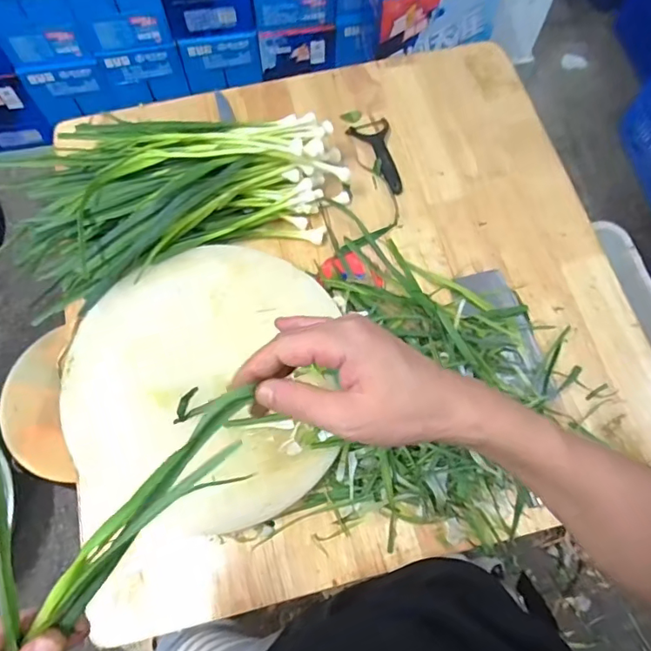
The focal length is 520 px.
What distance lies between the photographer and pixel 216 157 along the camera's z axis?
69.5 cm

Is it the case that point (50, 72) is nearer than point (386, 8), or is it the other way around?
point (386, 8)

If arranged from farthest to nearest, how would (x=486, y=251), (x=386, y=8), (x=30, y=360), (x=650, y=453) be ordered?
(x=386, y=8) → (x=30, y=360) → (x=486, y=251) → (x=650, y=453)

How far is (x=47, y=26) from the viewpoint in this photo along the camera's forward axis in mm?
1342

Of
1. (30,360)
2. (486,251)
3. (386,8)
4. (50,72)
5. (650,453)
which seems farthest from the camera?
(50,72)

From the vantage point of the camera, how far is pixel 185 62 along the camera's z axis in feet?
4.879

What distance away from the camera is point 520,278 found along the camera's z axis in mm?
752

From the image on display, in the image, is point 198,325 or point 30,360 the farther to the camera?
point 30,360

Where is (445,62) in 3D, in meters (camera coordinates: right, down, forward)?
(0.205, -0.451, 0.888)

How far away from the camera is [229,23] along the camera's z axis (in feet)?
4.648

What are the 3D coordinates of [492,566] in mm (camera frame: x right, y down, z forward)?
(195, 281, 606)

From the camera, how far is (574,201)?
788 millimetres

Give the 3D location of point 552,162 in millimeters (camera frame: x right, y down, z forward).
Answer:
(355, -256, 813)

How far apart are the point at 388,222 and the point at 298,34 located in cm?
98.8

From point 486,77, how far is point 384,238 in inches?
14.27

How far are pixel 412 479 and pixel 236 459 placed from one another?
211 mm

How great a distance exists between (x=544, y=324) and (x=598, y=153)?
125.8cm

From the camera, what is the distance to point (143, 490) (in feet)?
0.987

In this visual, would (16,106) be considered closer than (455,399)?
No

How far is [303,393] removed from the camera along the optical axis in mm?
312

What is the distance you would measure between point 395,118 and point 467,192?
17.4cm

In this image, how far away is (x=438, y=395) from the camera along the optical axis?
1.000 feet

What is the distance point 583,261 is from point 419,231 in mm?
241
